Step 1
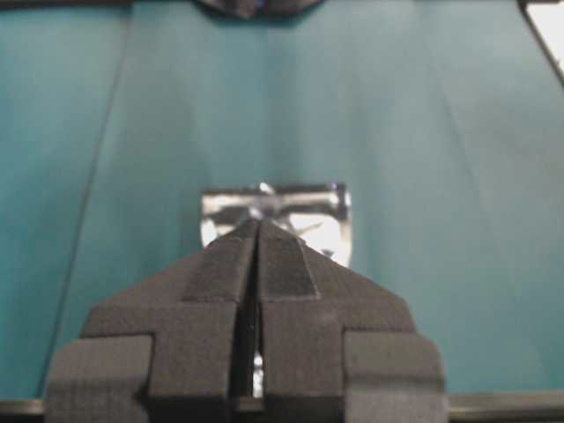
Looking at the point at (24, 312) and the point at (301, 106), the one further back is the point at (301, 106).
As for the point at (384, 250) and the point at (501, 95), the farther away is the point at (501, 95).
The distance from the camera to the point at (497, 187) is 447 millimetres.
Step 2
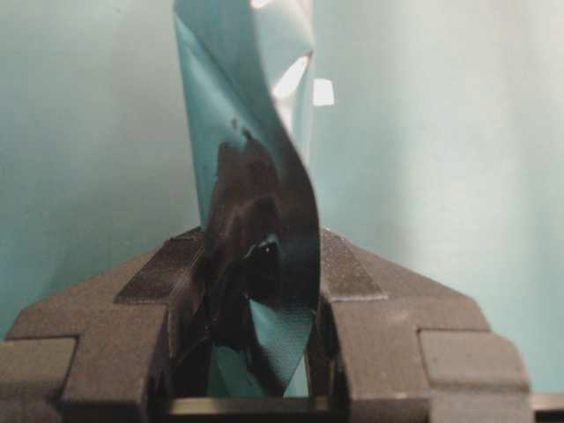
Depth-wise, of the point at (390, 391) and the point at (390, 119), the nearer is the point at (390, 391).
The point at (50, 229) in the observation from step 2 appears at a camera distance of 161 millimetres.
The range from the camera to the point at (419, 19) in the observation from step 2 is 191 millimetres.
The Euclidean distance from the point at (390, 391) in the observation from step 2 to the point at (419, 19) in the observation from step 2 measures 146 millimetres.
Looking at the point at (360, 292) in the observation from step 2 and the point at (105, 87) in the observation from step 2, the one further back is the point at (105, 87) in the observation from step 2.
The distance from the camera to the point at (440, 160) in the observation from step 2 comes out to 180 millimetres.
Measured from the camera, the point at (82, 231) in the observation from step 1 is 427 millimetres away.
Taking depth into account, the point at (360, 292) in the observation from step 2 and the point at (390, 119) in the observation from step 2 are 93 millimetres apart.
